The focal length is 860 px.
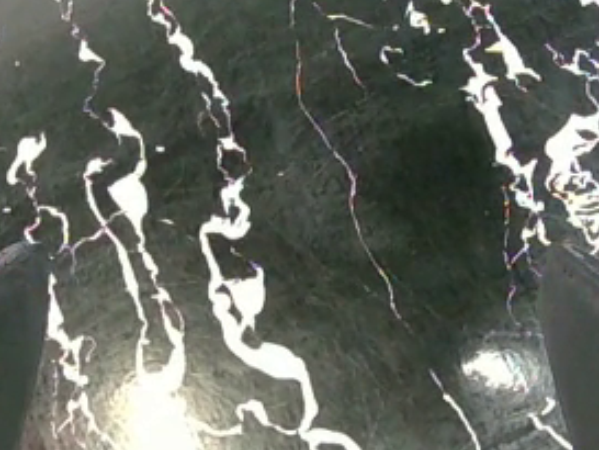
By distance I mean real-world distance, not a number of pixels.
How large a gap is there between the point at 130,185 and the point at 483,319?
0.484 feet

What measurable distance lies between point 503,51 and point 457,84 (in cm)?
2.1

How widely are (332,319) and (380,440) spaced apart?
0.158ft

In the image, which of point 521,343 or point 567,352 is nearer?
point 567,352

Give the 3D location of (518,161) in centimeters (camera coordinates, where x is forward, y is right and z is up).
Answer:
(32.3, 8.3, 2.4)

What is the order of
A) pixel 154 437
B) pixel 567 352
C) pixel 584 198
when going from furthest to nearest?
pixel 154 437 > pixel 584 198 > pixel 567 352

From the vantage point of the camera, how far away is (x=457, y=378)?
0.326 m

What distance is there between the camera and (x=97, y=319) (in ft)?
1.139

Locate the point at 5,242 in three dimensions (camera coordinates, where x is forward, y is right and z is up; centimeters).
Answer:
(35.4, -12.1, -0.7)

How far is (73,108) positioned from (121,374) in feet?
0.357

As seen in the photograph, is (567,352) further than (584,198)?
No

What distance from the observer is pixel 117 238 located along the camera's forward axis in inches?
13.64

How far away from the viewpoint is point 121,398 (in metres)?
0.345

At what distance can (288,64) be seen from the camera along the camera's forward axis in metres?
0.337

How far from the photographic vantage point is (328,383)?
333mm

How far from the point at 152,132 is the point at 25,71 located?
0.203 feet

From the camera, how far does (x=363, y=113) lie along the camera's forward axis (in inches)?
13.07

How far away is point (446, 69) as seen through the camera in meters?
0.327

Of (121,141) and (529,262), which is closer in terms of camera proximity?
(529,262)

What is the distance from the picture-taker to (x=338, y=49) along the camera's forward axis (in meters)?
0.334

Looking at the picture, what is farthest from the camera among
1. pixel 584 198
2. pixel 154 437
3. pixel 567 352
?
pixel 154 437

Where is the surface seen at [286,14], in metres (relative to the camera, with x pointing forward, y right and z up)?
(0.337, -0.005, 0.084)

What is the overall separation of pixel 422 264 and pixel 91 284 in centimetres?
13.2
